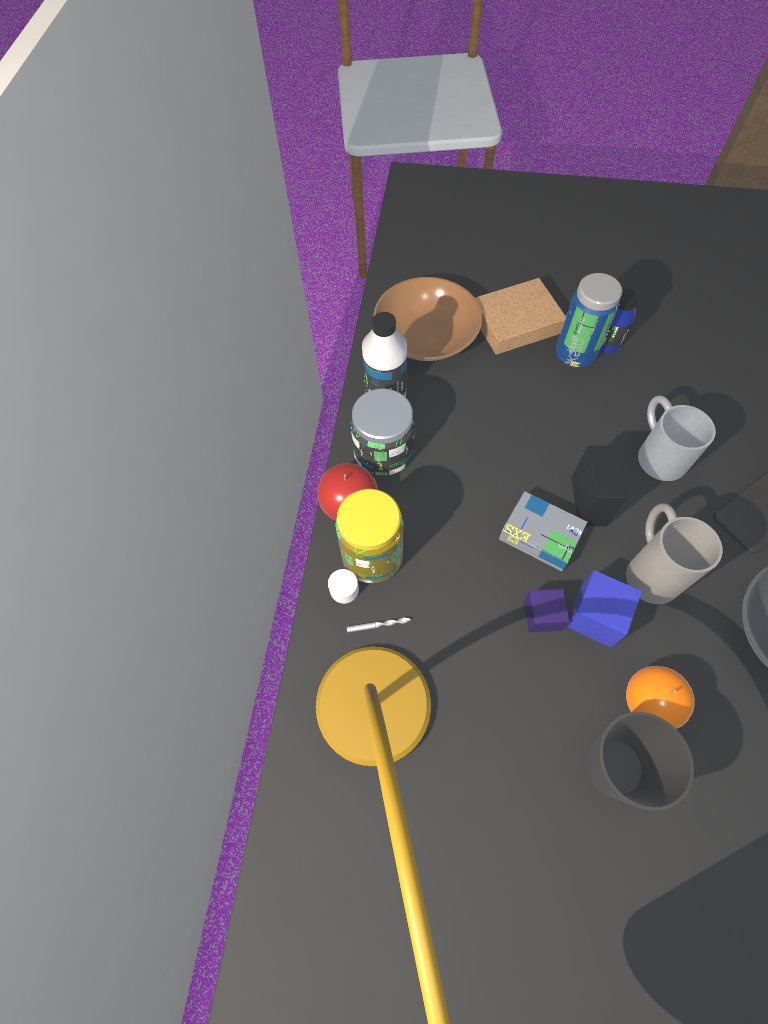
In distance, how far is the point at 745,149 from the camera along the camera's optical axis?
1780 mm

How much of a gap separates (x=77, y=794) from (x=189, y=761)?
37.8 cm

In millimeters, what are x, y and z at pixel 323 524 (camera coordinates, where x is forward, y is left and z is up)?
(813, 80, -17)

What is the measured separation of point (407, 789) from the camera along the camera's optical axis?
670mm

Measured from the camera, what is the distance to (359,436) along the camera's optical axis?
781 mm

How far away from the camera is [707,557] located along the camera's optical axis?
0.70m

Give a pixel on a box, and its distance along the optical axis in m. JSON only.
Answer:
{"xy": [543, 531], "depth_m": 0.771}

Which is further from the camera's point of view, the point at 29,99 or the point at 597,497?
the point at 597,497

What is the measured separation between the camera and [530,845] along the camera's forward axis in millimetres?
644

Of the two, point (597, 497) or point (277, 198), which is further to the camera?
point (277, 198)

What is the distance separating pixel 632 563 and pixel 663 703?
179mm

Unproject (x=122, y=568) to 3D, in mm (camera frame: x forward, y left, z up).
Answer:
(756, 322, -70)

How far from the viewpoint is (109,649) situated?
74.8cm

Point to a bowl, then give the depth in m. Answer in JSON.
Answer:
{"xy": [432, 316], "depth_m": 0.965}

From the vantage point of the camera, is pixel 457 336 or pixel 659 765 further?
pixel 457 336

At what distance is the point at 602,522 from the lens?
793mm

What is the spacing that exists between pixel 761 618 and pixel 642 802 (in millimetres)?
292

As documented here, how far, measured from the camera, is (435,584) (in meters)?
0.77

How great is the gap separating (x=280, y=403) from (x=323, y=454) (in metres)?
0.41
